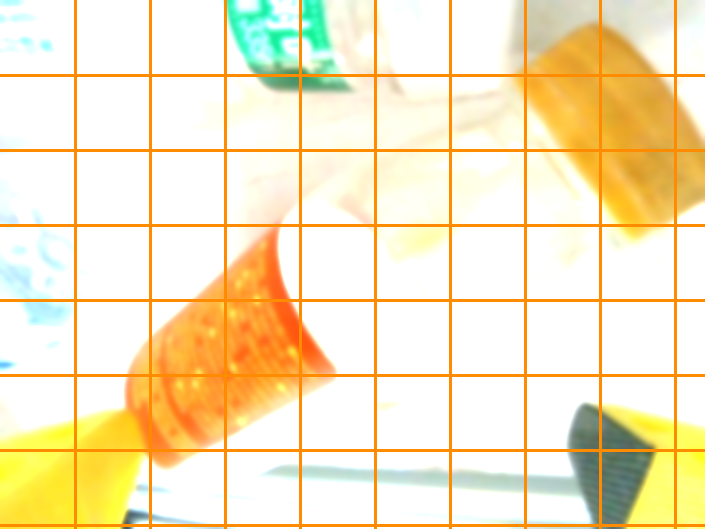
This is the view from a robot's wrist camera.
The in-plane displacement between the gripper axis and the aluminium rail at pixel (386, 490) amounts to 1.5 centimeters to the right and 10.0 centimeters down.
